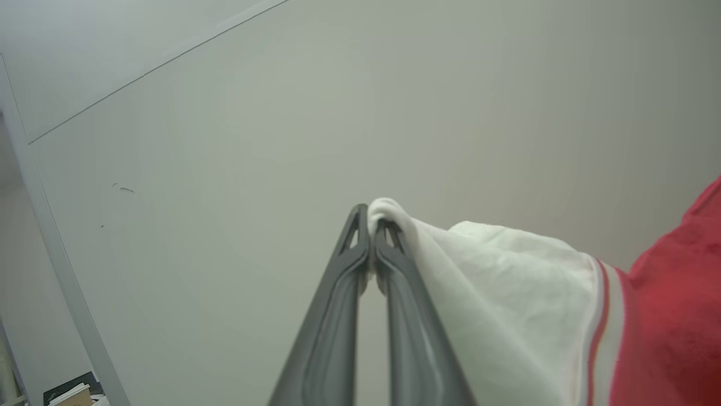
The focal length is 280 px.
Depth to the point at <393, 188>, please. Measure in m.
~0.345 m
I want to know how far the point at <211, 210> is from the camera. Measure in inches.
~16.5 in
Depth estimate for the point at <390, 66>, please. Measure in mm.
~361 mm
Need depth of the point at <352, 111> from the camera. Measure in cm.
~35.9 cm
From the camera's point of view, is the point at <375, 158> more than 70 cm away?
Nope
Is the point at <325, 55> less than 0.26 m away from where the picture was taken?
Nope
